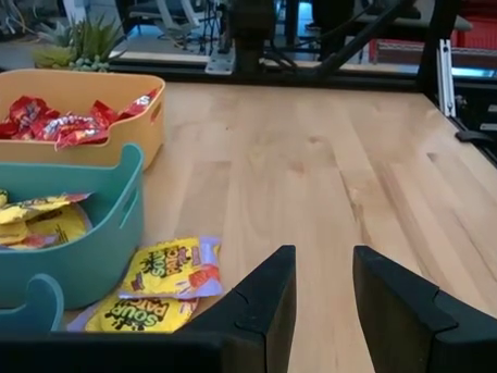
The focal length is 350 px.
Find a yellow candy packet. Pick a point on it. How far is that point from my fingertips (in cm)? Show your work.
Where the fingertips would meet: pixel (331, 261), depth: about 11.0 cm
Yellow candy packet: pixel (145, 314), depth: about 25.8 cm
Ahead = object depth - fingertip depth = 25.8 - 11.0 = 14.8 cm
Right of the fingertips: about -12.3 cm
Down from the fingertips: about 6.6 cm
Total distance = sqrt(ahead^2 + right^2 + down^2) = sqrt(14.8^2 + (-12.3)^2 + 6.6^2) = 20.3 cm
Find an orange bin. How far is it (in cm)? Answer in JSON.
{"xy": [70, 90], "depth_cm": 46.2}
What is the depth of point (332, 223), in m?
0.38
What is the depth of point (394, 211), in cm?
40.4
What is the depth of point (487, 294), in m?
0.32
